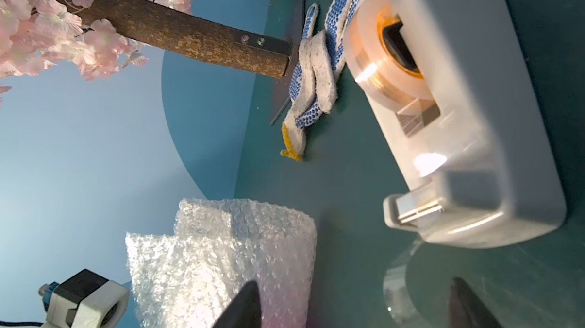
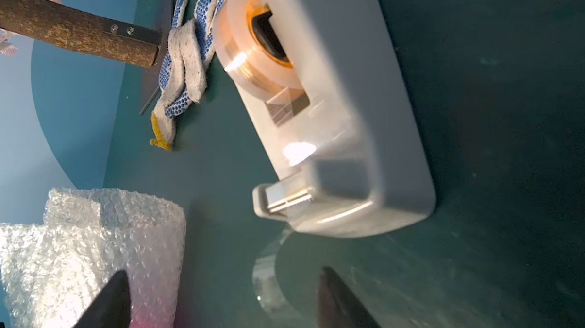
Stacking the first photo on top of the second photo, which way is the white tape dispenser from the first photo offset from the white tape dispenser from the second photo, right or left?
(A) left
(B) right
(B)
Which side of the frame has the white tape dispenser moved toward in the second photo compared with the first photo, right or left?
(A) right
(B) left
(B)
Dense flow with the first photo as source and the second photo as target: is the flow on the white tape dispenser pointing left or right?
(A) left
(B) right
(A)
